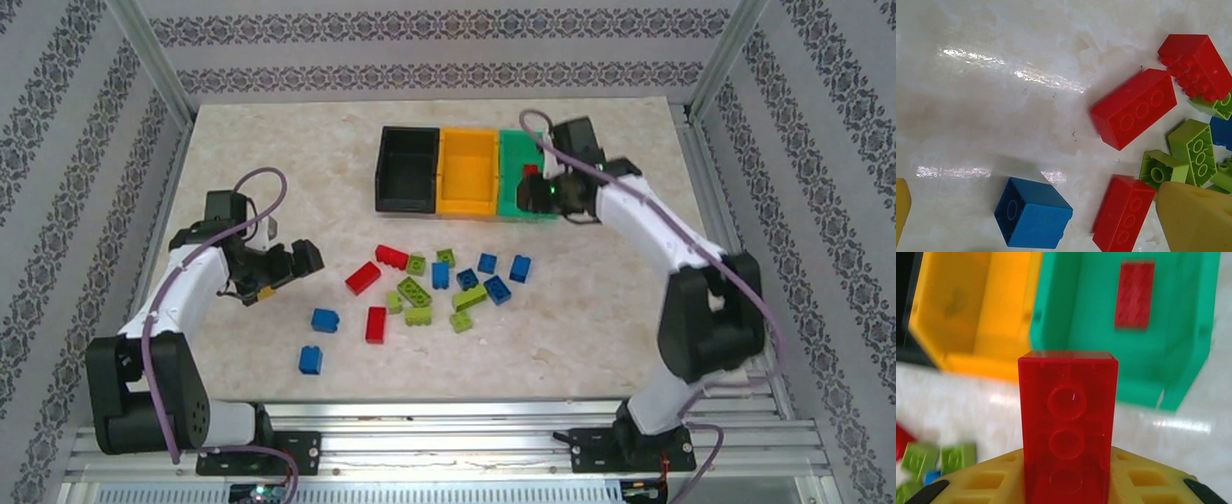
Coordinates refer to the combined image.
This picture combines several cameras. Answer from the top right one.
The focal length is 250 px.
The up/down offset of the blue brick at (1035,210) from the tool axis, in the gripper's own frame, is 0.058 meters down.
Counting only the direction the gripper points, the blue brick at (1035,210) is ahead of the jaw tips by 0.041 meters.
